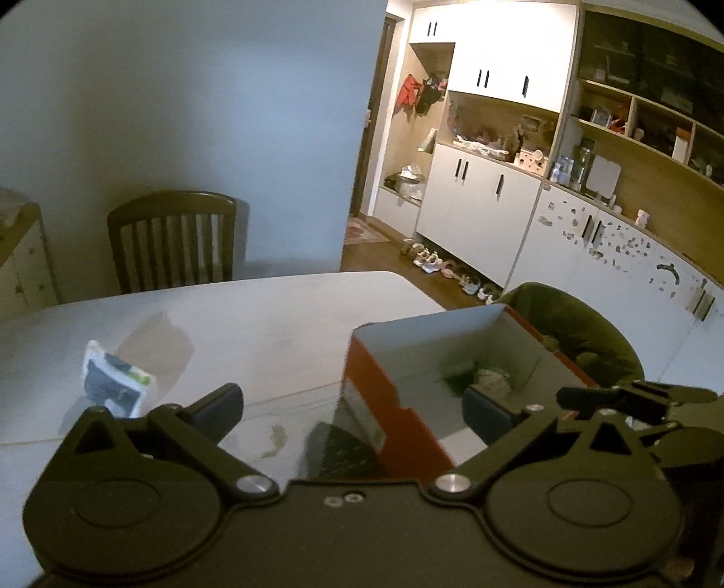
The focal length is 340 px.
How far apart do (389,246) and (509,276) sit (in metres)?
1.131

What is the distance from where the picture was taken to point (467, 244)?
235.8 centimetres

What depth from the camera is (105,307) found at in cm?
48.2

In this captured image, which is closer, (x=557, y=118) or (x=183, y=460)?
(x=183, y=460)

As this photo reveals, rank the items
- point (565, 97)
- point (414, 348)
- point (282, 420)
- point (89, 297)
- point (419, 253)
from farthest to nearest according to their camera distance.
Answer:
point (419, 253)
point (565, 97)
point (89, 297)
point (414, 348)
point (282, 420)

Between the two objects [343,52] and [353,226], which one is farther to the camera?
[353,226]

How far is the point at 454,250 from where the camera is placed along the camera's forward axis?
2.485 meters

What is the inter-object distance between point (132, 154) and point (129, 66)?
31.6 cm

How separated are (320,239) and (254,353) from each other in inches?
42.00

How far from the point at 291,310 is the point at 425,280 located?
79.45 inches

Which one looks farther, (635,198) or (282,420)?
(635,198)

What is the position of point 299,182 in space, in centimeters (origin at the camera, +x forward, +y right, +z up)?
(126.5, -22.5, 50.6)

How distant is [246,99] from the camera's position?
37.99 inches

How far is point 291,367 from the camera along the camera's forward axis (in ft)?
1.537

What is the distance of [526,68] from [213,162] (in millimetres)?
1992

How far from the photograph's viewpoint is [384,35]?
7.768 feet

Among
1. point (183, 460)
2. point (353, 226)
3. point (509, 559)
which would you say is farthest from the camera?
point (353, 226)

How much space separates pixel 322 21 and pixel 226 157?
2.092ft

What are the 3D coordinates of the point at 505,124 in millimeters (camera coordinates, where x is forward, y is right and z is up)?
(2119, 1138, 1416)

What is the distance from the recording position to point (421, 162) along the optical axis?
2766mm

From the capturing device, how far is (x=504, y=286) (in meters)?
2.160

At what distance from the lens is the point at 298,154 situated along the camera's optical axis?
119.5 centimetres

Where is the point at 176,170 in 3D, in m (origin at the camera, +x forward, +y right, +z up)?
(0.981, -0.625, 0.483)
